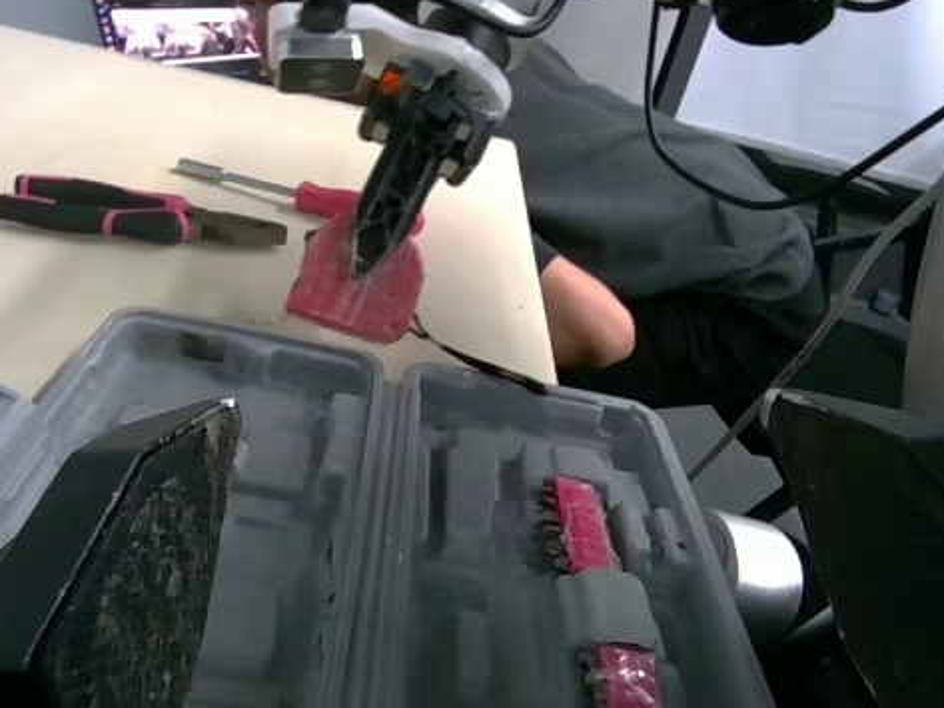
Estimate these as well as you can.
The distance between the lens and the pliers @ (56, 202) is 17 in.
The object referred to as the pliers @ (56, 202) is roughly 6 in long.
